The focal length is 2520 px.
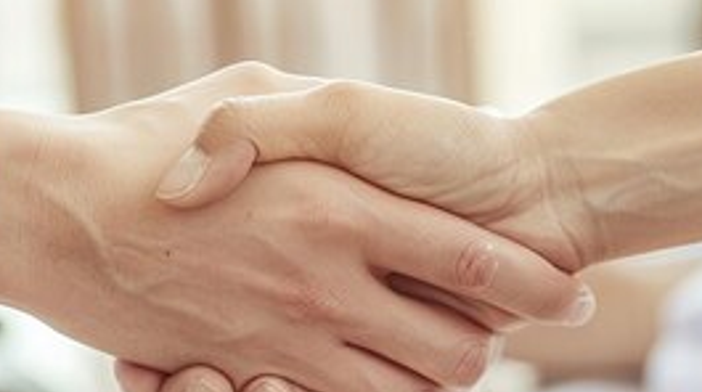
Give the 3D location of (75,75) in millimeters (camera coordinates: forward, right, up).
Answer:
(2961, -324, 142)

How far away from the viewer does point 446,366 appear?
46.4 inches

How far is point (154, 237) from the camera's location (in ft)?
3.78

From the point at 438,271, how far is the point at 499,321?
5 centimetres

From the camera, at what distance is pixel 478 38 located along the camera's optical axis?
289 centimetres

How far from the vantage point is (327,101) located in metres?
1.15

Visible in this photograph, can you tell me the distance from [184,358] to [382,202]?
4.9 inches

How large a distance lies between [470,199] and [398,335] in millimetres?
73

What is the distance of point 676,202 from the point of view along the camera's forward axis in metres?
1.11

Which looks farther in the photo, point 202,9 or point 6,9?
point 6,9

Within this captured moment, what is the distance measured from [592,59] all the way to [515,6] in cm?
68

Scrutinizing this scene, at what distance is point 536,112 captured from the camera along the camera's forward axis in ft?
3.81

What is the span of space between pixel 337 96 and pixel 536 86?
2.01 m

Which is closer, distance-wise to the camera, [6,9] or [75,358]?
[75,358]

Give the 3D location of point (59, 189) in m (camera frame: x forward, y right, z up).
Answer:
(1.12, -0.13, 0.00)

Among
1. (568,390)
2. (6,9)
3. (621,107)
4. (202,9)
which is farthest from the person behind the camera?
(6,9)

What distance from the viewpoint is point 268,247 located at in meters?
1.16

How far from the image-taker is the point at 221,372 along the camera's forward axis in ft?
3.89

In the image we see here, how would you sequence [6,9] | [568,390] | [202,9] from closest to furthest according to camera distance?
[568,390] → [202,9] → [6,9]

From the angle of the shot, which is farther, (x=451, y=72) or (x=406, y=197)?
(x=451, y=72)

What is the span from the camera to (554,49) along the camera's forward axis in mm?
3245

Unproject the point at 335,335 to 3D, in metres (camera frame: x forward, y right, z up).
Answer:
(1.19, -0.01, -0.07)

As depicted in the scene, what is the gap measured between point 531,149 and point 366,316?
112mm
